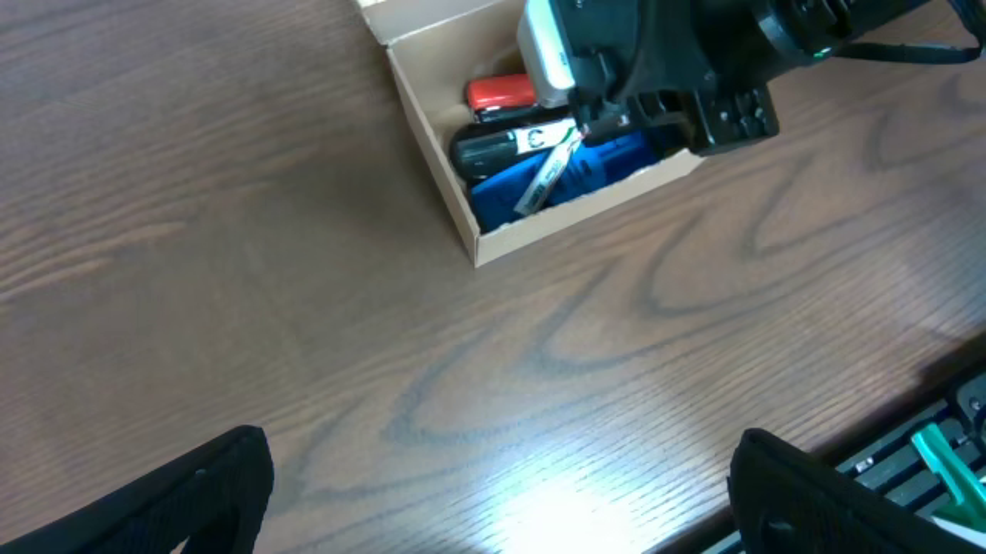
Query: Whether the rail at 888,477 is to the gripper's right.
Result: yes
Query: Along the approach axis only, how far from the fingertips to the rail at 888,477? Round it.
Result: 19 cm
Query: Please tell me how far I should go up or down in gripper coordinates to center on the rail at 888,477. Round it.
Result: down 21 cm
